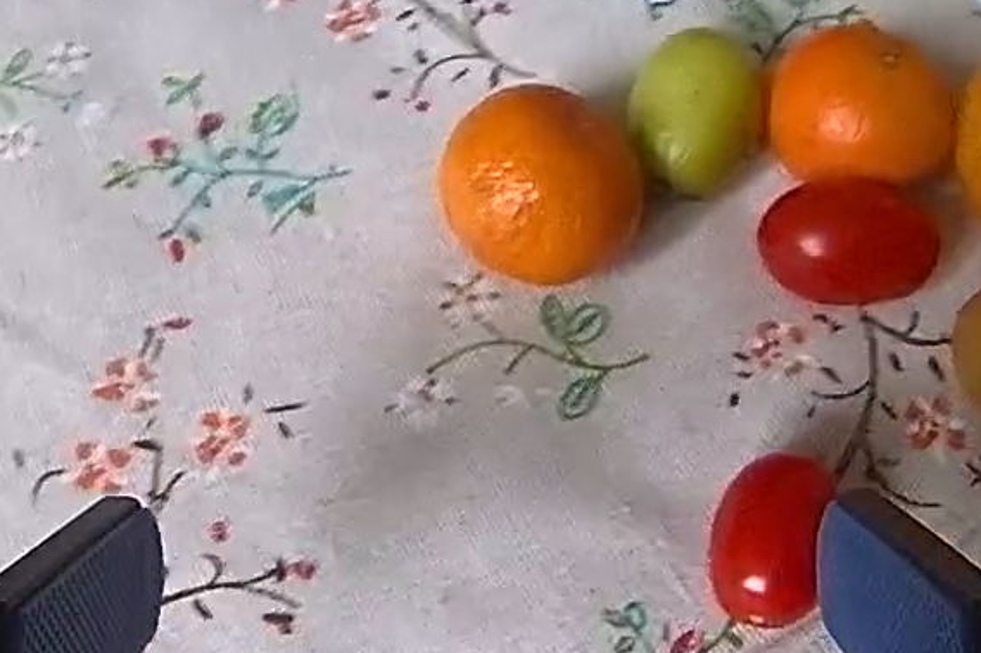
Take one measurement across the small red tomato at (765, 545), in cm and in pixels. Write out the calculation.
True span ~ 2.6 cm
Endpoints: (752, 628), (782, 450)
Apparent span = sqrt((782 - 752)**2 + (628 - 450)**2) = 181 px
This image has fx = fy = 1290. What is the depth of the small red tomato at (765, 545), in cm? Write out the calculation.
Depth = focal length * true span / apparent span = 1290 * 2.6 / 181 = 18.5 cm
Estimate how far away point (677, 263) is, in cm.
21.6
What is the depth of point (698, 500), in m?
0.191
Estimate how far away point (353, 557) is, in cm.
18.5
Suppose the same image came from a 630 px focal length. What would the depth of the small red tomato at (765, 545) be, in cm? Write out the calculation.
Depth = focal length * true span / apparent span = 630 * 2.6 / 181 = 9.0 cm
